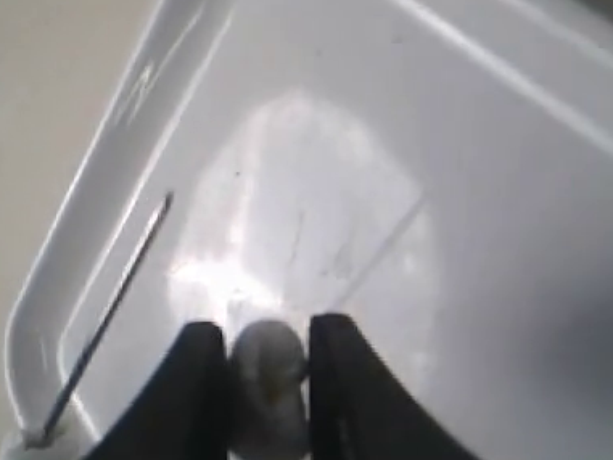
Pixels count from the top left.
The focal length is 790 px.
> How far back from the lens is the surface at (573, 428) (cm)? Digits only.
15.4
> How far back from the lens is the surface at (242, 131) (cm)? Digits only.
20.1
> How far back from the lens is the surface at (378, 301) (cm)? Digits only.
17.8
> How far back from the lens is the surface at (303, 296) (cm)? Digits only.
19.1
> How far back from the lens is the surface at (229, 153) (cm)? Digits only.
20.4
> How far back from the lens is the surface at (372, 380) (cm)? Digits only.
9.7
